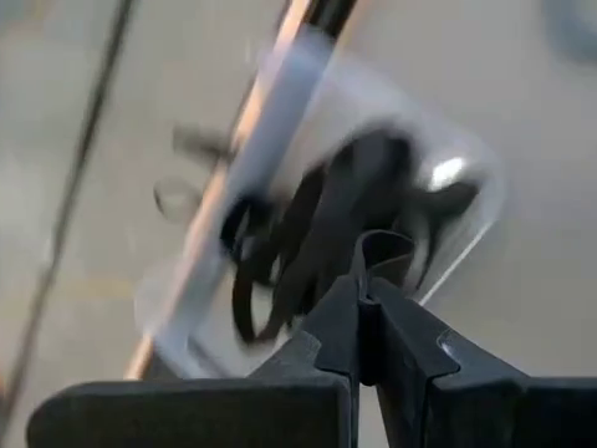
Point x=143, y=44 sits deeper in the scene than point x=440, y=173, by 1.2 metres.
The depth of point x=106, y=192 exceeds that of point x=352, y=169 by 1.4 metres.
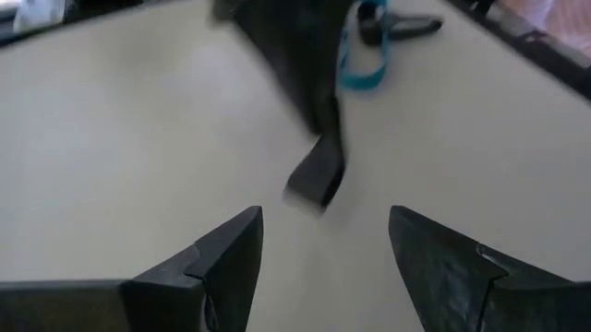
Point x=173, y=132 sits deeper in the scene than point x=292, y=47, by 0.1 metres.
